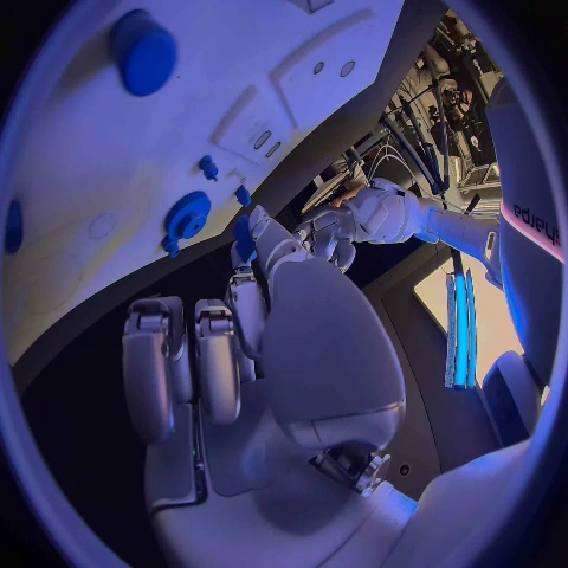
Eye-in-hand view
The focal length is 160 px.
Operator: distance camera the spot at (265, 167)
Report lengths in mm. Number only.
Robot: 230
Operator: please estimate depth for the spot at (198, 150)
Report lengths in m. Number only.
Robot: 0.109
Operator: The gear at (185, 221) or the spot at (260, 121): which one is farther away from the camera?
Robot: gear at (185, 221)
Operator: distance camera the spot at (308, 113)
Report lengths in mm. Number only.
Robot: 154
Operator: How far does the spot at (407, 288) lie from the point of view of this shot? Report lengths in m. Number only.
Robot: 1.896
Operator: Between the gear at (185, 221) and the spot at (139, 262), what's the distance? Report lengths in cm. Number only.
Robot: 7.8
